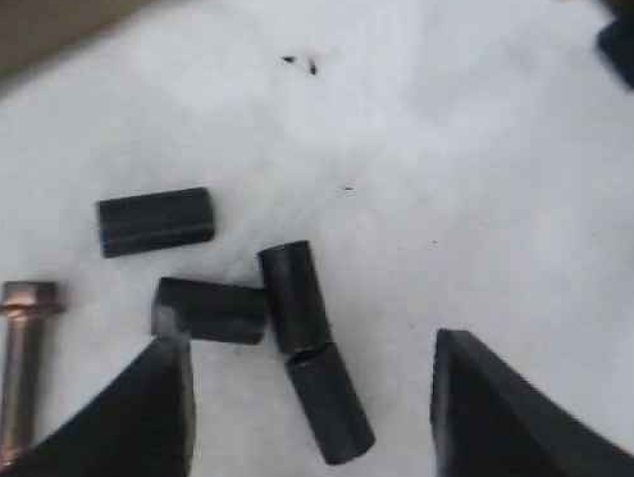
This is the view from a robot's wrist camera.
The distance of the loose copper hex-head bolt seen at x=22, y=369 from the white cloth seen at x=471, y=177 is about 168 millimetres.
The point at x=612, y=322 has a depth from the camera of 256 millimetres.
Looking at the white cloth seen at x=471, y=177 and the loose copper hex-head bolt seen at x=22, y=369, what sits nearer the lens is the loose copper hex-head bolt.
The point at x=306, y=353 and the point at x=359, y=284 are 34 millimetres apart.
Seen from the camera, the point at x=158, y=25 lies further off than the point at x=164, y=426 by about 112 millimetres.
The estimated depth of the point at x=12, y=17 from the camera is 156 millimetres.
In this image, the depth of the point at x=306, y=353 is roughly 204 millimetres.
